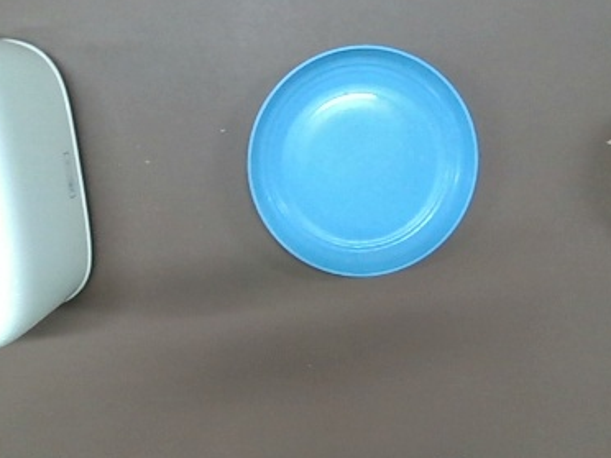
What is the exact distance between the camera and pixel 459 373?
24.10 inches

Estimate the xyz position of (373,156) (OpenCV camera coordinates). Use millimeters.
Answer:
(60, -64, 565)

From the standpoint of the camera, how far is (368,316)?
0.598 m

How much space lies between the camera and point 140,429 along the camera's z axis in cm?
61.0

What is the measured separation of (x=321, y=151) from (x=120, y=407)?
310mm

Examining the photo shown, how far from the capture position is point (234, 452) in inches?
24.36

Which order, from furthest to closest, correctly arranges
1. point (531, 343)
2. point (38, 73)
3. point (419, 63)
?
point (531, 343)
point (419, 63)
point (38, 73)

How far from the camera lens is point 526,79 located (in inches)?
22.23

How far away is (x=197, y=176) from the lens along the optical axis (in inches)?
22.36

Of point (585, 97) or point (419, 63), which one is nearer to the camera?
point (419, 63)

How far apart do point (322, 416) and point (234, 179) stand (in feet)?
0.799

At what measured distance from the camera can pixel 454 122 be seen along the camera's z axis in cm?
55.4

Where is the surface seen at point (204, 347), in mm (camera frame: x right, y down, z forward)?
(-95, 111, 597)

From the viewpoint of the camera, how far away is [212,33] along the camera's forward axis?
546 millimetres

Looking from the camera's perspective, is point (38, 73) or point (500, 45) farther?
point (500, 45)

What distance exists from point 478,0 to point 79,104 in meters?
0.357

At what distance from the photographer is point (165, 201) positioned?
0.571m

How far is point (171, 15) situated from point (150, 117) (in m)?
0.088

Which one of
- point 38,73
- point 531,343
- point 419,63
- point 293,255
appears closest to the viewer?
point 38,73

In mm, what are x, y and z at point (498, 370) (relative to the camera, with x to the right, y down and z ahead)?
(185, 136, 613)

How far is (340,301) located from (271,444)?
0.159 metres

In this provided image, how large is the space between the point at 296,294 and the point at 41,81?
0.283 metres
